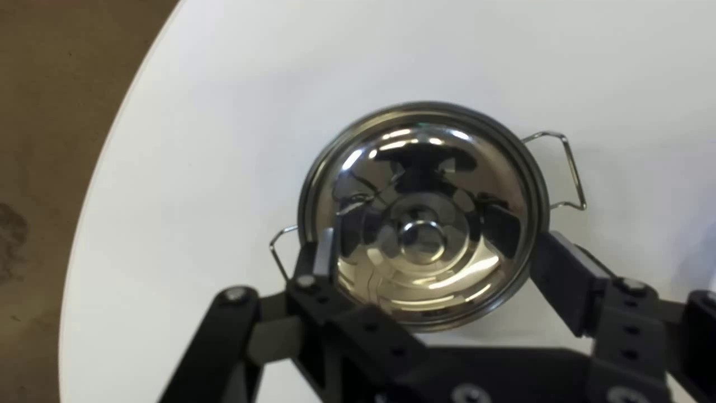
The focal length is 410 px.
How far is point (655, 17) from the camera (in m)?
0.18
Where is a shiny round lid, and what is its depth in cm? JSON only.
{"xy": [423, 186], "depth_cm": 16.9}
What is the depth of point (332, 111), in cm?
20.0
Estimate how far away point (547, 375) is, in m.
0.09
